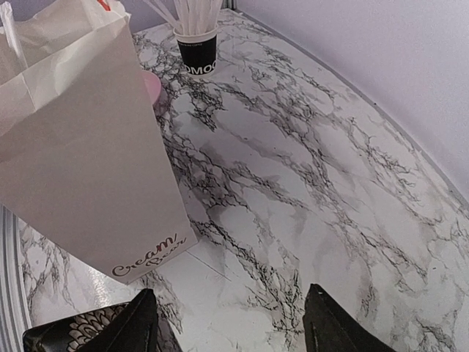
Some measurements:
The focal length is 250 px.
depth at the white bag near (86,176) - 5.4 inches
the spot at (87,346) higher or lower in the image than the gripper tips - lower
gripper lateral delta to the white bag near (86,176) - 3.4 inches to the left
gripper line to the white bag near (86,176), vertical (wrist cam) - 1.0 inches up
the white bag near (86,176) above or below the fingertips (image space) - above
